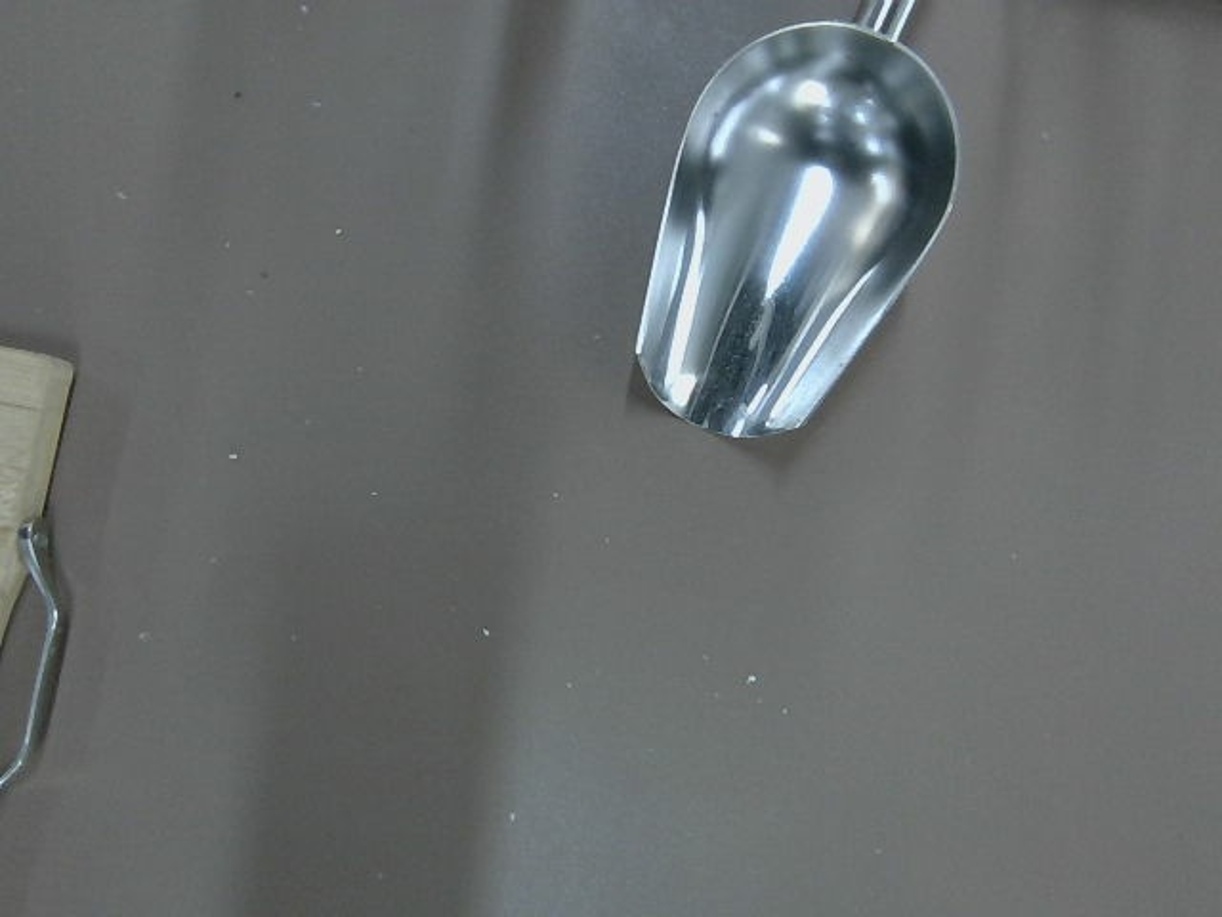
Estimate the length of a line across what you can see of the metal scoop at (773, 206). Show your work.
True size ≈ 9.5 cm
Endpoints: (673, 184), (930, 243)
Apparent size = sqrt((930 - 673)^2 + (243 - 184)^2) = 264 px
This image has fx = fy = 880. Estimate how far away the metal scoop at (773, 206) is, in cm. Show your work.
Distance = focal length * true size / apparent size = 880 * 9.5 / 264 = 31.7 cm
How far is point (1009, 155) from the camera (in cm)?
35.4
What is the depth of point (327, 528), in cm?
33.6
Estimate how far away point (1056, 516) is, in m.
0.34
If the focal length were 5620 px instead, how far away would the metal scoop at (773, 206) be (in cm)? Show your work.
Distance = focal length * true size / apparent size = 5620 * 9.5 / 264 = 202.2 cm
